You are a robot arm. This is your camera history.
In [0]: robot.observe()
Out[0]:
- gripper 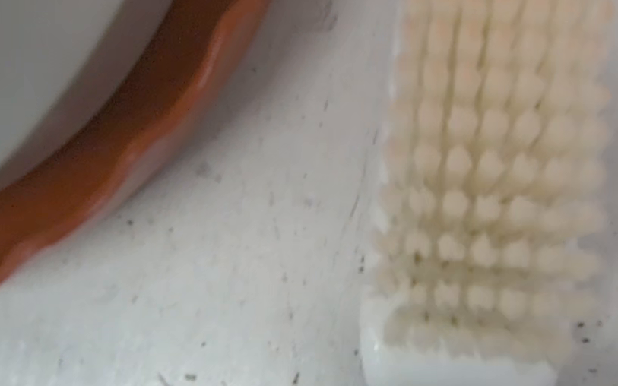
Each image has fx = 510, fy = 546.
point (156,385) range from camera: 4 inches
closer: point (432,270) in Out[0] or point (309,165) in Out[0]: point (432,270) in Out[0]
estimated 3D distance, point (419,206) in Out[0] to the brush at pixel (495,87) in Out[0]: 1 inch
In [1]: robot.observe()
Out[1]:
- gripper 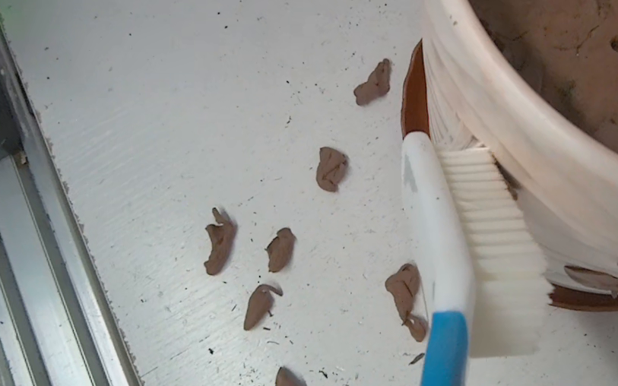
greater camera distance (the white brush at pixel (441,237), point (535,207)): point (535,207)
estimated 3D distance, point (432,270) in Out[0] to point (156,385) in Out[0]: 2 inches
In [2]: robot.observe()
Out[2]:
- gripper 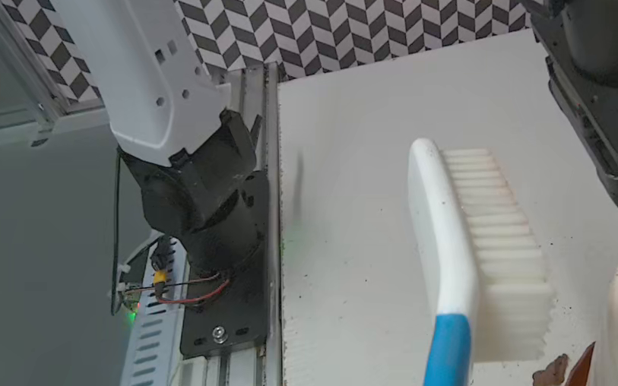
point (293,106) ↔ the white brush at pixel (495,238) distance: 20 inches
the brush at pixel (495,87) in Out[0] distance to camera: 3 inches
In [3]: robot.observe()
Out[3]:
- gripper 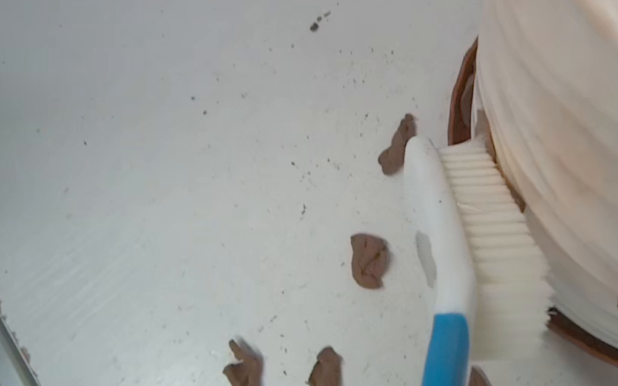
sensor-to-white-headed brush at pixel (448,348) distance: 4 inches
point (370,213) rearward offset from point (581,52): 7 inches
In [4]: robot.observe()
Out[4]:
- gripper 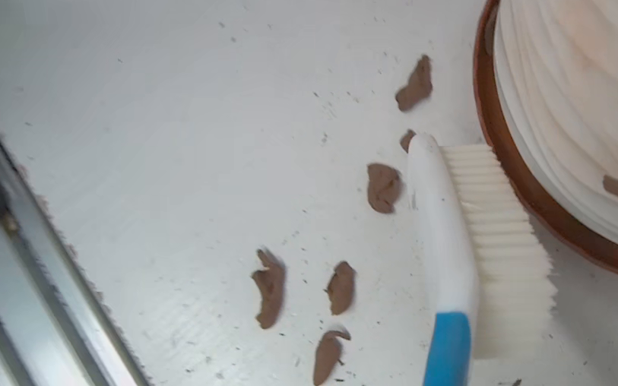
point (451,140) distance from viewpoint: 11 inches
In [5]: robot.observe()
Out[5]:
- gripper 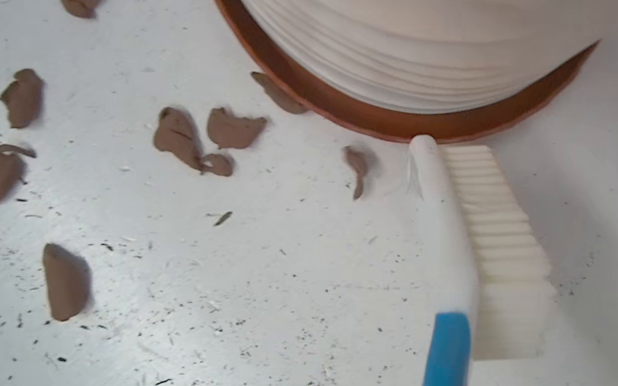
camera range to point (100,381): 10 inches
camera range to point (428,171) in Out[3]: 5 inches
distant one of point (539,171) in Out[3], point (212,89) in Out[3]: point (212,89) in Out[3]
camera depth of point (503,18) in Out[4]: 8 inches
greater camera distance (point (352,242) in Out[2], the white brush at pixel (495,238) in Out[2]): point (352,242) in Out[2]
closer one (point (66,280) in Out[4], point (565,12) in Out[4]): point (565,12) in Out[4]
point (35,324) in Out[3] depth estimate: 10 inches
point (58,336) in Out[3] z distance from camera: 10 inches
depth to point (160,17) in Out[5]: 10 inches
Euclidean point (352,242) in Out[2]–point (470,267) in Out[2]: 14 inches
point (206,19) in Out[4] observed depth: 12 inches
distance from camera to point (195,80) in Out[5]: 10 inches
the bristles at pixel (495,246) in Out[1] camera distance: 5 inches
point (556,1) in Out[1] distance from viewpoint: 7 inches
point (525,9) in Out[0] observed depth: 3 inches
